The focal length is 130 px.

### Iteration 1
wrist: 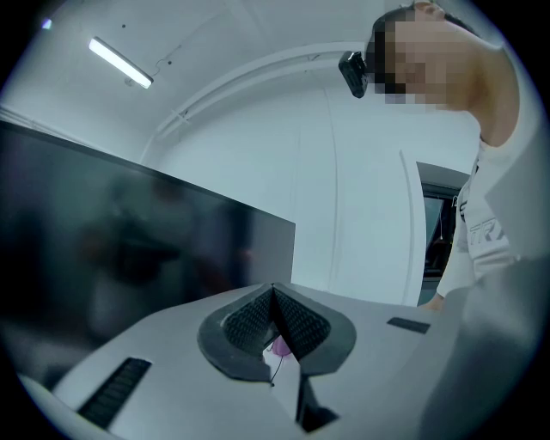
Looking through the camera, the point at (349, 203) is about 0.818 meters away.
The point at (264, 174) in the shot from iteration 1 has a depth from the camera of 1.117 meters.

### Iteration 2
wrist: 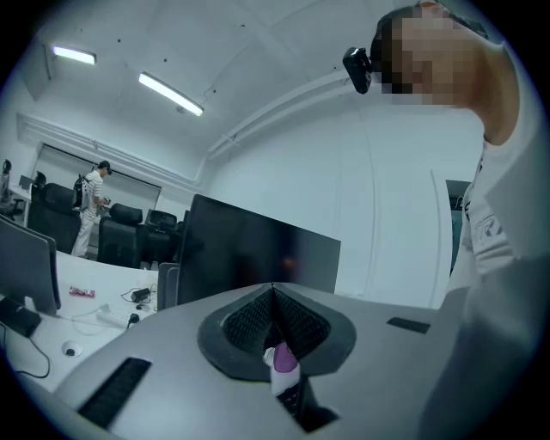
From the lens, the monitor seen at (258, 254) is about 0.280 meters away.
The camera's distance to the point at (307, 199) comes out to 1.335 meters.
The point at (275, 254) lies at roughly 0.311 meters from the camera.
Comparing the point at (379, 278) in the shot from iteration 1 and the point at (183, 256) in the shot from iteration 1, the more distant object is the point at (379, 278) in the shot from iteration 1.
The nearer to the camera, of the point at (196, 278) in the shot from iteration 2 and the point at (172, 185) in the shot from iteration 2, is the point at (196, 278) in the shot from iteration 2.
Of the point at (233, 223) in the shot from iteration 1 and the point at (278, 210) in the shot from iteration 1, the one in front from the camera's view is the point at (233, 223) in the shot from iteration 1.
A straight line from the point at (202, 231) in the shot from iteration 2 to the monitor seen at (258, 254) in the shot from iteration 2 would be 0.128 meters long.
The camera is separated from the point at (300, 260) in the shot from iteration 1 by 0.887 meters.
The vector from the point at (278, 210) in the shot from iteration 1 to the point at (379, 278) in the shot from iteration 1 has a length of 0.868 meters.
